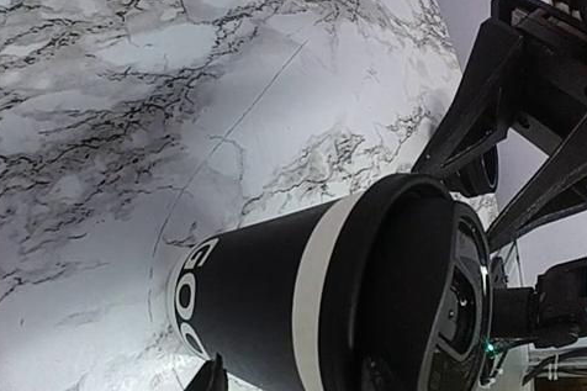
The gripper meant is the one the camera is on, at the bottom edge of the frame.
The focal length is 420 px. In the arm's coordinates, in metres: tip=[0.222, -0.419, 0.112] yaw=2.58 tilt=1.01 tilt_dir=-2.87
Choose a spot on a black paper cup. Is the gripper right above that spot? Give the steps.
Black paper cup: at (264, 296)
Spot straight below the gripper: (123, 328)
Offset right in the picture ≈ 0.010 m
Offset up in the picture ≈ 0.019 m
Picture right, in the arm's axes = (cos(yaw), sin(yaw)) = (cos(2.58), sin(2.58)) = (-0.846, 0.533)
Picture up, in the arm's axes = (-sin(yaw), cos(yaw)) = (-0.533, -0.846)
Move = offset right × picture right + offset up × picture up = 0.010 × (-0.846, 0.533) + 0.019 × (-0.533, -0.846) = (-0.019, -0.011) m
Target = tip + move = (0.222, -0.419) + (-0.019, -0.011) = (0.203, -0.430) m
Distance to move = √((-0.019)² + (-0.011)²) = 0.022 m
Lined up (within 0.02 m)? 0.022 ≥ 0.02, so no
